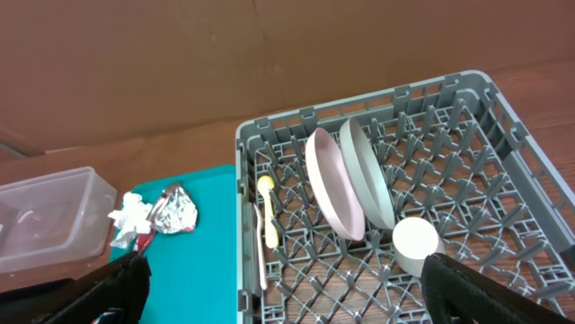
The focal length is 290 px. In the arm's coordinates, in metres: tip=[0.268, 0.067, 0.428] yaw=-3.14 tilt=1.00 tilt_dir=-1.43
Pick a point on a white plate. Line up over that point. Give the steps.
White plate: pixel (331, 188)
Going straight down, the gripper lands: below the picture
Error right in the picture ≈ 0.003 m
Error up in the picture ≈ 0.169 m
Picture right, in the arm's axes = (cos(yaw), sin(yaw)) = (cos(-3.14), sin(-3.14)) = (-1.000, -0.002)
Picture up, in the arm's axes = (-sin(yaw), cos(yaw)) = (0.002, -1.000)
Move = error right × picture right + error up × picture up = 0.003 × (-1.000, -0.002) + 0.169 × (0.002, -1.000) = (-0.003, -0.169) m
New position = tip + move = (0.268, 0.067) + (-0.003, -0.169) = (0.265, -0.102) m
Distance to move = √((-0.003)² + (-0.169)²) = 0.169 m
Lined up to begin with (within 0.02 m)? 0.169 ≥ 0.02, so no
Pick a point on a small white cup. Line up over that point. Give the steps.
Small white cup: pixel (415, 243)
Going straight down, the gripper lands: below the picture
Error right in the picture ≈ 0.105 m
Error up in the picture ≈ 0.092 m
Picture right, in the arm's axes = (cos(yaw), sin(yaw)) = (cos(-3.14), sin(-3.14)) = (-1.000, -0.002)
Picture up, in the arm's axes = (-sin(yaw), cos(yaw)) = (0.002, -1.000)
Move = error right × picture right + error up × picture up = 0.105 × (-1.000, -0.002) + 0.092 × (0.002, -1.000) = (-0.105, -0.092) m
New position = tip + move = (0.268, 0.067) + (-0.105, -0.092) = (0.163, -0.025) m
Distance to move = √((-0.105)² + (-0.092)²) = 0.140 m
Lined up to begin with (within 0.02 m)? 0.140 ≥ 0.02, so no
